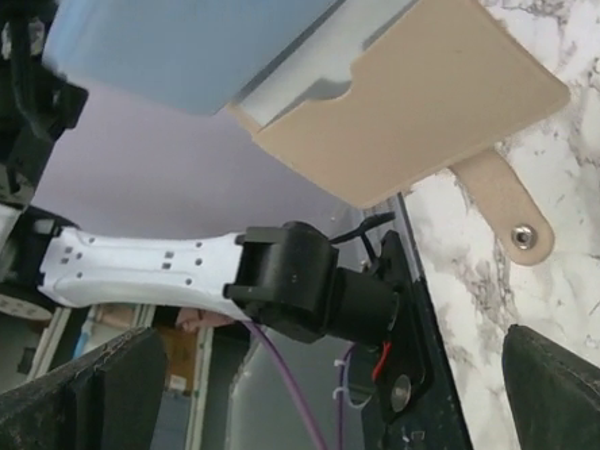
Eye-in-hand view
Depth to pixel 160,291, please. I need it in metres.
0.510 m
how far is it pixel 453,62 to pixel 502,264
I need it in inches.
9.7 in
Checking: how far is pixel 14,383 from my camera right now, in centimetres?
246.9 cm
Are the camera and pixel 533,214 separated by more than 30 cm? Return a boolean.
false
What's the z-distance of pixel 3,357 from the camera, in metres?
2.527 m
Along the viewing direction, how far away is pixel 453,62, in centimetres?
19.0 cm
